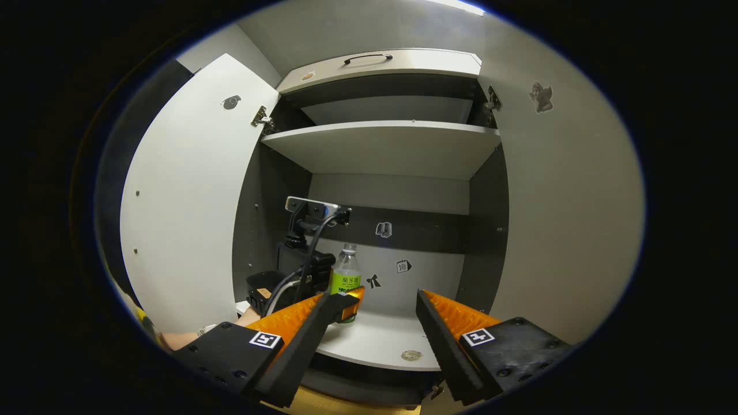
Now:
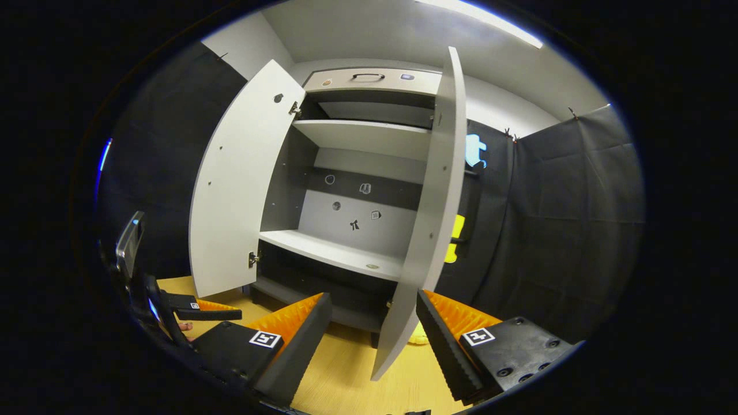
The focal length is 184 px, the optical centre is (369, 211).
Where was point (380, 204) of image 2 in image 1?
[408, 251]
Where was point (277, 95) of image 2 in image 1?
[229, 99]
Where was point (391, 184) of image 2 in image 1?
[423, 219]
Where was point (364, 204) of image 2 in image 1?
[385, 253]
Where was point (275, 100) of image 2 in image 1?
[227, 105]
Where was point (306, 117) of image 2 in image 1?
[283, 129]
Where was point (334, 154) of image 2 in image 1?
[334, 182]
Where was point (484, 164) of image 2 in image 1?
hidden
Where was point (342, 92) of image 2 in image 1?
[331, 85]
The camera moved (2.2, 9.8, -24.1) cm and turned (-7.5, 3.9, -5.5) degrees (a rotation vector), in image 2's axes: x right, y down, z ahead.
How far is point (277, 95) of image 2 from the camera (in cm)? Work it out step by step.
Match in image 1: (229, 99)
Lens distortion: too large to triangulate
Depth by eye ≈ 40.0 cm
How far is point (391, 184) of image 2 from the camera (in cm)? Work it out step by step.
Match in image 1: (423, 219)
Lens distortion: small
Corrected for the turn = (423, 219) rotated by (7.5, -3.9, 5.5) degrees = (410, 199)
Shift in x = 410 − 391 = 19 px
Pixels from centre = 410 − 369 = 41 px
Depth = (focal length × move right − pixels from centre × move ahead) ÷ shift = (184 × 2.2 − 41 × (-24.1)) ÷ 19 = (404.8 − (-988.1)) ÷ 19 = 1392.9 ÷ 19 = 73.3 cm
